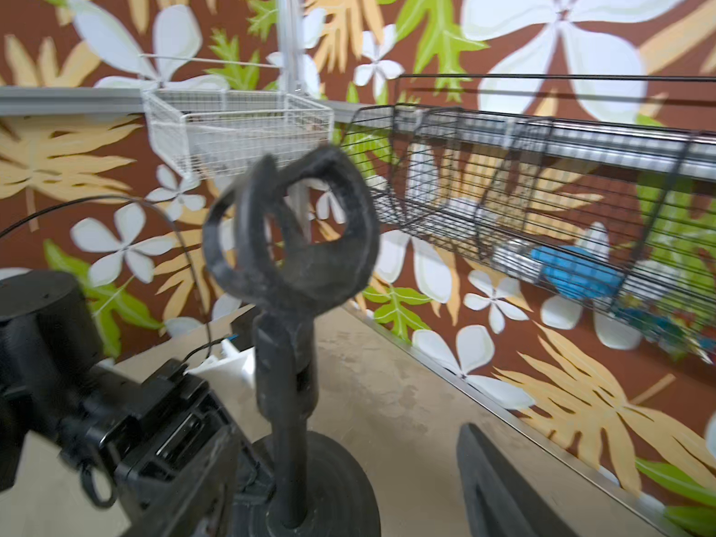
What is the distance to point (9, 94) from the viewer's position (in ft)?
1.18

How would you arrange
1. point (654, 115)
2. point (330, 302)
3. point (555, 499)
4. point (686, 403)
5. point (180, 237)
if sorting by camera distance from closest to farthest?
point (330, 302)
point (654, 115)
point (686, 403)
point (555, 499)
point (180, 237)

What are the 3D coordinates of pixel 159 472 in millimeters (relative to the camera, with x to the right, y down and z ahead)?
(-118, 112, 177)

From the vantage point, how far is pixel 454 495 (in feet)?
1.31

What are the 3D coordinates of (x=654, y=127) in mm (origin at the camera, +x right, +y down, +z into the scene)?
(274, -121, 296)

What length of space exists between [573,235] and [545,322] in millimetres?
126

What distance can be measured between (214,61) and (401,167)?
373mm

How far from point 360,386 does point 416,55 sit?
0.50 meters

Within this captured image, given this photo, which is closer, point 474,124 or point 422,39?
point 474,124

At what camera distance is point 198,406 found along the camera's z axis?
21.1 cm

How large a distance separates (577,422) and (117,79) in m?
0.83

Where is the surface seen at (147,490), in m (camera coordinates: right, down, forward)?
(-0.121, 0.118, 0.171)

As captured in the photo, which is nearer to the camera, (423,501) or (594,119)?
(594,119)

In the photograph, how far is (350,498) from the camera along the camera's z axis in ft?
0.65

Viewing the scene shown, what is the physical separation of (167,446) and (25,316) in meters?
0.11

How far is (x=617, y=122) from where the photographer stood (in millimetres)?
330

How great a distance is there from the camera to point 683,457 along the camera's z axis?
386mm

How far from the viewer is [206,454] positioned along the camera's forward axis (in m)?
0.08

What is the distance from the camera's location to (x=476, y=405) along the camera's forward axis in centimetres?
51.6

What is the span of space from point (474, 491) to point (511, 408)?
0.53 metres

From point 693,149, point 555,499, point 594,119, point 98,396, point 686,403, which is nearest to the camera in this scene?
point 98,396

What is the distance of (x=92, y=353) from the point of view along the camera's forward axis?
216 millimetres

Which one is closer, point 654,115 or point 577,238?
point 654,115
